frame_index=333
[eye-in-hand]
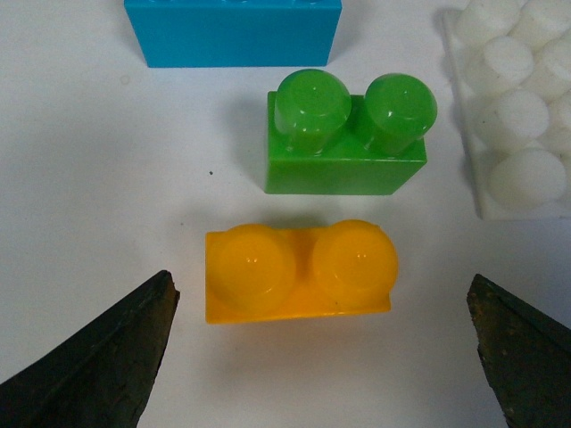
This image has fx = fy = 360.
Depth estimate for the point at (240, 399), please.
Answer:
Roughly 13.9cm
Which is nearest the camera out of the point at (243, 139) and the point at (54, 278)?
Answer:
The point at (54, 278)
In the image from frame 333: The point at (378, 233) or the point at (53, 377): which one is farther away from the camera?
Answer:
The point at (378, 233)
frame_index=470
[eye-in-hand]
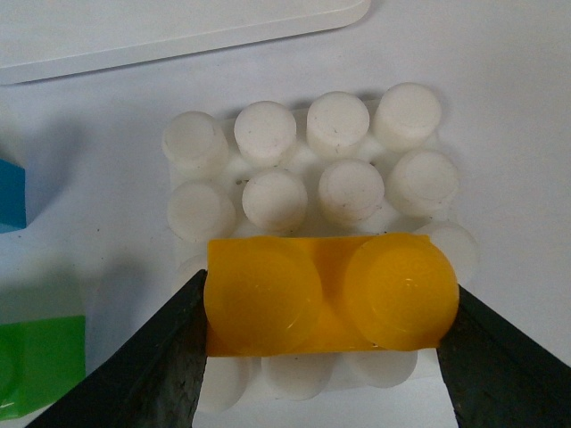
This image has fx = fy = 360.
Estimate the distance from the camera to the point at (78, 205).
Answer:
Roughly 16.8cm
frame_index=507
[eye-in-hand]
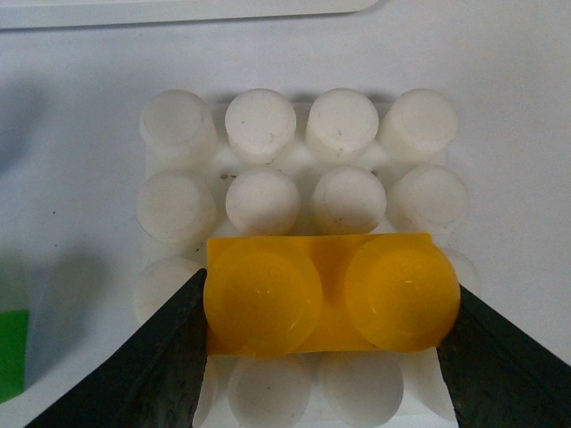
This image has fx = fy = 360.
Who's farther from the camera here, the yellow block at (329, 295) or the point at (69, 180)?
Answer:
The point at (69, 180)
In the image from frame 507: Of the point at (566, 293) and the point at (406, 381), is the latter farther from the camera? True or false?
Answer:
False
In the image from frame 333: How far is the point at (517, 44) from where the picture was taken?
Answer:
Roughly 17.5cm
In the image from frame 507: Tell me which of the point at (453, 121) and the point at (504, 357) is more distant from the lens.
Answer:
The point at (453, 121)
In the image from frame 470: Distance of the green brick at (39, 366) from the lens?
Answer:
Roughly 12.7cm
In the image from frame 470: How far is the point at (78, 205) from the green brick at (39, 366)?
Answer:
Roughly 7.2cm
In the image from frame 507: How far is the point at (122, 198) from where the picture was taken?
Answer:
Roughly 14.5cm
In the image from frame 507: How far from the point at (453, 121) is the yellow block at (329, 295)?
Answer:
Roughly 8.9cm
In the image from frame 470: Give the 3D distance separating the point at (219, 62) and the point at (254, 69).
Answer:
Roughly 1.9cm
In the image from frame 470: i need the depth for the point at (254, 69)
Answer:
Roughly 18.6cm
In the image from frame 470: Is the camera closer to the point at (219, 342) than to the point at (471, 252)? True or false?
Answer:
True
